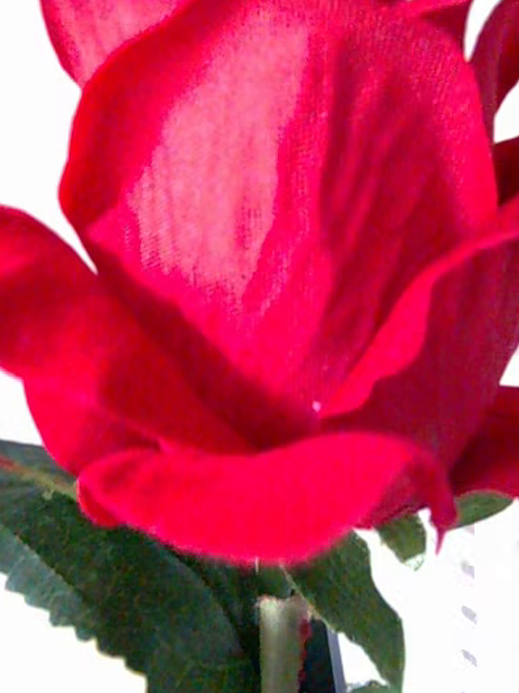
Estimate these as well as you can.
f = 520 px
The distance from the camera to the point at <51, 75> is 24.4 cm.
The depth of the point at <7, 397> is 23.5 cm.
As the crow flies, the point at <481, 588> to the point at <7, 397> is 25.8 cm.
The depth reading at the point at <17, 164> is 24.0 cm.
